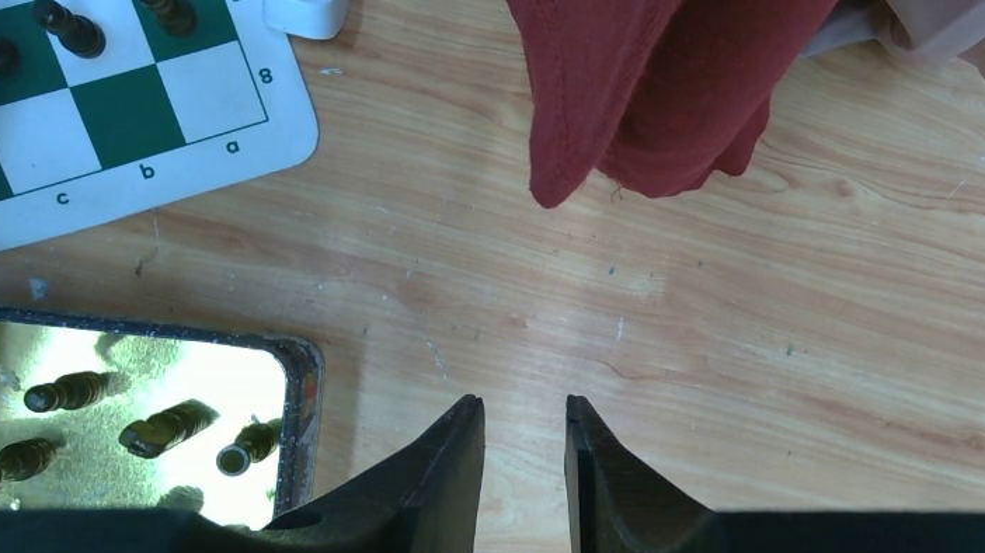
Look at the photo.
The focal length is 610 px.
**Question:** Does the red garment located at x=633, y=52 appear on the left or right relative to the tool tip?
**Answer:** Right.

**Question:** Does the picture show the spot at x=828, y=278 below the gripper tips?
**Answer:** No.

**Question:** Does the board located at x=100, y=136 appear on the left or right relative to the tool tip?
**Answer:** Left.

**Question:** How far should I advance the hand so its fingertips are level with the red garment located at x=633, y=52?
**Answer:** 3 cm.

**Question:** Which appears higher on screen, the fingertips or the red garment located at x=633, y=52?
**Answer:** The red garment located at x=633, y=52.

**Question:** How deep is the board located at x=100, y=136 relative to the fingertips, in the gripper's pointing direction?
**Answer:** 15 cm.

